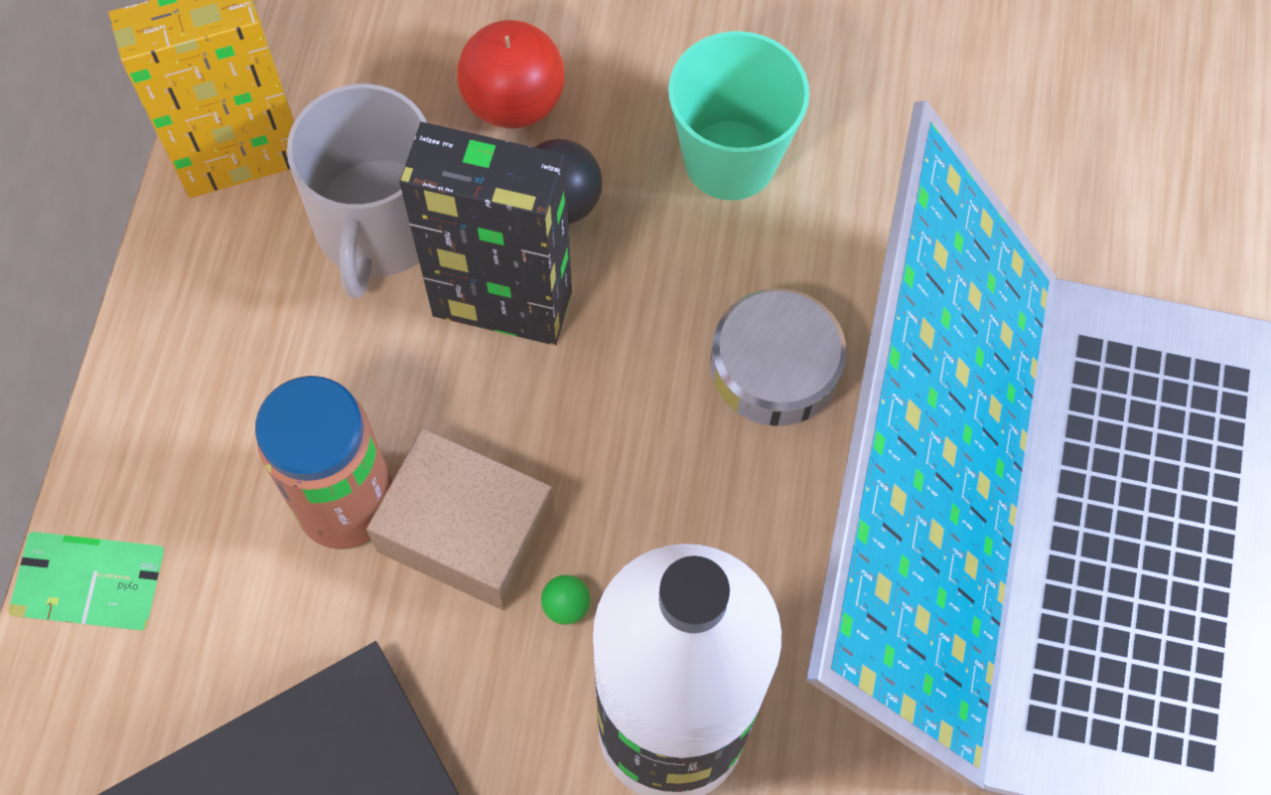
Which is nearest the camera out of the cup near (736,110) and the box near (462,519)?
Options: the box | the cup

the box

Distance of the spot at (922,642) from the lens?
Options: 0.901 metres | 1.755 metres

0.901 metres

How far is the ball near (565,599) from the cup near (736,110)?
Options: 0.366 metres | 0.180 metres | 0.089 metres | 0.044 metres

0.366 metres

What's the spatial distance between the box near (462,519) and the spot at (1047,556)?
Options: 0.761 metres | 0.360 metres

0.360 metres

If you stretched a string from the spot at (922,642) straight to the spot at (959,601), how long would it be?
Options: 0.052 metres | 0.111 metres

0.052 metres

Give me the range from the camera to the spot at (1047,556).
Options: 2.813 metres | 1.688 metres | 0.607 metres | 1.013 metres

1.013 metres

